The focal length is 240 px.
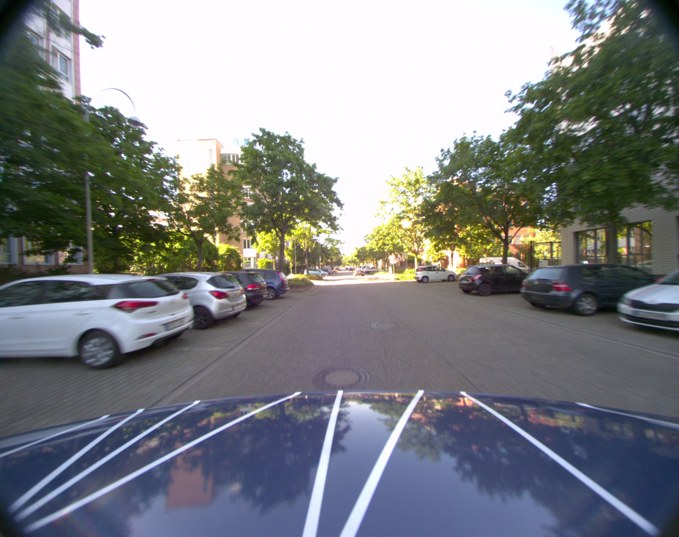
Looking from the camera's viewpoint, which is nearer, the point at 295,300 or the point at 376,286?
the point at 295,300

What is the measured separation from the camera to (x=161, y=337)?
4269mm

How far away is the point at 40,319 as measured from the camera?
144 inches

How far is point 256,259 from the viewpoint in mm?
48643

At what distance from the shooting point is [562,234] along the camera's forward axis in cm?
1924

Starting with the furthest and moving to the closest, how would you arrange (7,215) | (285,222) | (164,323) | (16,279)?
(285,222) > (16,279) > (7,215) > (164,323)

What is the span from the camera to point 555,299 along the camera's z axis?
6.87m

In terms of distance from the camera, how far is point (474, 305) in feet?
32.8

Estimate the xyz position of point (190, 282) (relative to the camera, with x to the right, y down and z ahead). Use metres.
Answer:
(-3.96, 0.30, 6.27)

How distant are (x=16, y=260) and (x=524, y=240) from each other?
217 ft

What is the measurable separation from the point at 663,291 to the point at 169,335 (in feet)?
34.6

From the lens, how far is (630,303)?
5.33m

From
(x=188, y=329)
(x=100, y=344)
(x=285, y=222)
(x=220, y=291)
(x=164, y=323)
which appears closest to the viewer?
(x=100, y=344)

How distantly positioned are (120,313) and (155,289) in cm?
100

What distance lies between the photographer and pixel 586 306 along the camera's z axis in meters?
6.53

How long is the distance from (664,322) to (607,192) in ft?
15.5

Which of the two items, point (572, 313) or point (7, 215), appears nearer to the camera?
point (572, 313)

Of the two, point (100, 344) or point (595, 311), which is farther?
point (595, 311)

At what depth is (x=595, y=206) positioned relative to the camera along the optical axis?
758cm

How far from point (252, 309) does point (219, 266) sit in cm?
2710

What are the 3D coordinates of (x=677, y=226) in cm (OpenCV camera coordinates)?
(1796, -238, 1271)

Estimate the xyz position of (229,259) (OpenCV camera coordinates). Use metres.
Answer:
(-18.91, -1.88, 40.60)

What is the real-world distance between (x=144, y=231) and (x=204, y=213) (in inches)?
153
